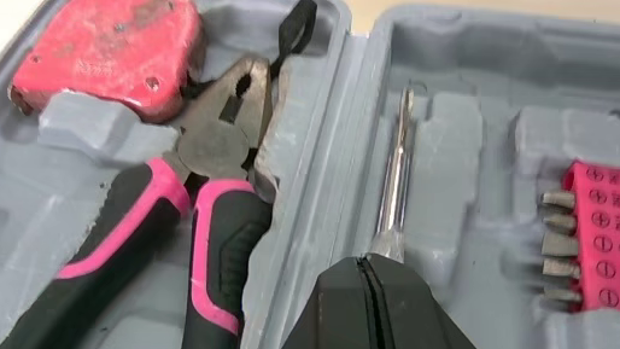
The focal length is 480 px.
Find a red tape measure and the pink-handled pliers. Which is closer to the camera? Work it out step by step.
Red tape measure: pixel (109, 51), depth ≈ 16.3 cm
Pink-handled pliers: pixel (147, 245), depth ≈ 12.8 cm
Depths: 12.8 < 16.3
Answer: pink-handled pliers
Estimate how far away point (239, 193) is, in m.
0.131
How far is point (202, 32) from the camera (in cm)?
17.1
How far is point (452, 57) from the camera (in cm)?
16.5
